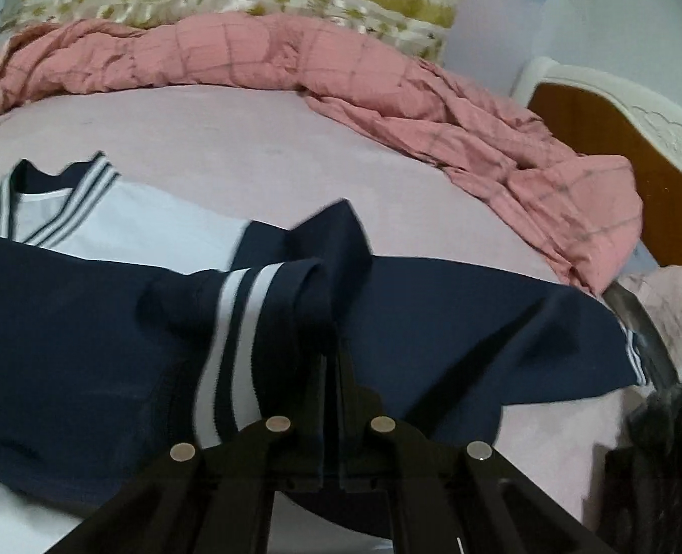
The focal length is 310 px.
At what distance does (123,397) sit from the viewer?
12.2 cm

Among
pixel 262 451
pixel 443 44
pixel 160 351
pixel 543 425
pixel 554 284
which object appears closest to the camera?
pixel 262 451

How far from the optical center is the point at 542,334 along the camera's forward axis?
8.51 inches

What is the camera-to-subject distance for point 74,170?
221 millimetres

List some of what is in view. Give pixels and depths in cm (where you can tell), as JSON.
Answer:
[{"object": "wooden headboard", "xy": [633, 144]}, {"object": "sweatshirt", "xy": [104, 225], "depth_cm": 19.9}]

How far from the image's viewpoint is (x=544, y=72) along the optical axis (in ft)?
2.668

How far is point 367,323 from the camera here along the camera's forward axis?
205 mm

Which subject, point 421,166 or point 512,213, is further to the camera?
point 421,166

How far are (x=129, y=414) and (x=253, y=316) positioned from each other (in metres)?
0.086

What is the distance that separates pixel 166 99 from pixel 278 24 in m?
0.337

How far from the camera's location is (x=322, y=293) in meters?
0.125

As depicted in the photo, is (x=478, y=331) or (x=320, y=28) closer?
(x=478, y=331)

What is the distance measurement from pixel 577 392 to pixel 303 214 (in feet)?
1.041

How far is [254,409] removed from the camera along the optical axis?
11.2 cm

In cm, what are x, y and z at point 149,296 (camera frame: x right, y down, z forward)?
(-11.5, 1.1, 16.1)

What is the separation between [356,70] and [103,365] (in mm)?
632

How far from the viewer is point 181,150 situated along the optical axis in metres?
0.318

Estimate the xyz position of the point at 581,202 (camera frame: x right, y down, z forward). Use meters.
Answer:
(0.398, -0.124, 0.386)
